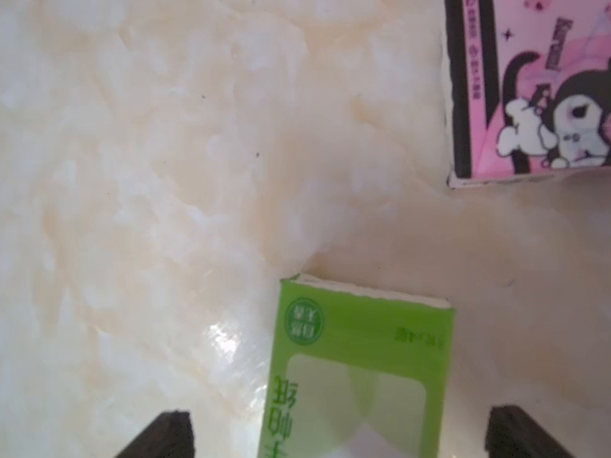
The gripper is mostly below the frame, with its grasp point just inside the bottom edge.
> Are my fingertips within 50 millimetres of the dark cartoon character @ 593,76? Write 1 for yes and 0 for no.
0
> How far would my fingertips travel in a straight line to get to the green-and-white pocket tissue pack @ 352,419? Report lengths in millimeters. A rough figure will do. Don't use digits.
ten millimetres
